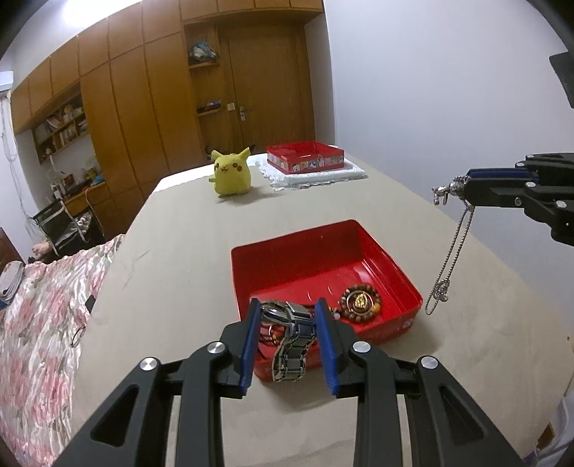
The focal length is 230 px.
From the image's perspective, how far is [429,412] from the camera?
40 mm

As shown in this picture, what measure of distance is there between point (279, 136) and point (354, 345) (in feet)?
9.280

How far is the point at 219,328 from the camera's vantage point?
0.337 m

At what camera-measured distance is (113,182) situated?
1.767 metres

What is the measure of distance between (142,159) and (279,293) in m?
2.103

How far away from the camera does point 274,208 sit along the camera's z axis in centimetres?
64.6

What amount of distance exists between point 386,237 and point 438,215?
8.95 inches

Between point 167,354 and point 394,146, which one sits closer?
point 167,354

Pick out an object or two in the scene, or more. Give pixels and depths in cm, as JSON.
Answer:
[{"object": "yellow plush", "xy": [230, 173], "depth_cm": 68.3}, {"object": "red tray", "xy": [381, 253], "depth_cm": 37.1}]

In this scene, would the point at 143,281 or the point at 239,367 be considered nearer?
the point at 239,367

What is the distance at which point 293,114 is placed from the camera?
99.02 inches

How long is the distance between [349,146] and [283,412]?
2160 millimetres

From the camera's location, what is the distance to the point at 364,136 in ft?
5.646

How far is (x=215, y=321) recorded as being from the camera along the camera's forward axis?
1.149 feet

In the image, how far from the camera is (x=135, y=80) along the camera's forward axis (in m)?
1.345

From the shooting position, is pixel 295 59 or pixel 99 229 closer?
pixel 99 229

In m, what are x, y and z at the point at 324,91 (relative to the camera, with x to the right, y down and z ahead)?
(0.398, -1.552, 2.112)

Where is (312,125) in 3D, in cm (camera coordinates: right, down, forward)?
(32.1, -136.6, 265.2)
